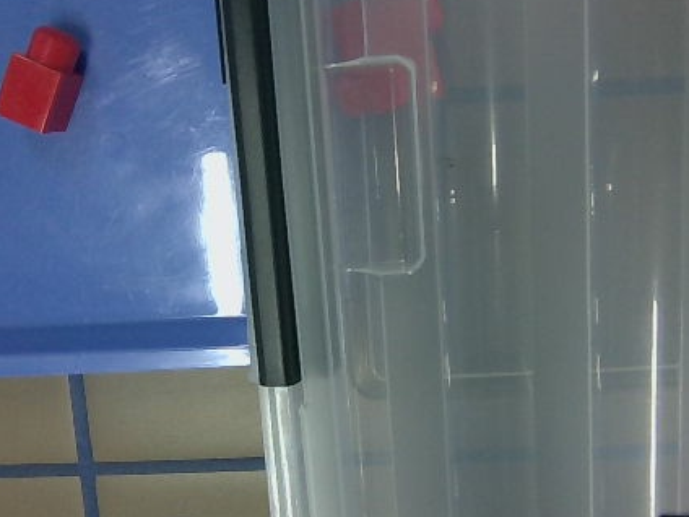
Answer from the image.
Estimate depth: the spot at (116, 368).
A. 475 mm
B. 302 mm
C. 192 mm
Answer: A
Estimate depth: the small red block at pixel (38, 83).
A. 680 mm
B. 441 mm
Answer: B
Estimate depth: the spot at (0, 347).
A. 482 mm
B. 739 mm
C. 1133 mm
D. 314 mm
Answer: A
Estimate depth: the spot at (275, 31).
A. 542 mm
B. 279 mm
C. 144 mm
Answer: B
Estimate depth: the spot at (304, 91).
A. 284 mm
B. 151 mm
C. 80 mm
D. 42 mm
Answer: A
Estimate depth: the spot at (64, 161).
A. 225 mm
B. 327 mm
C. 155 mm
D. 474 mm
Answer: D
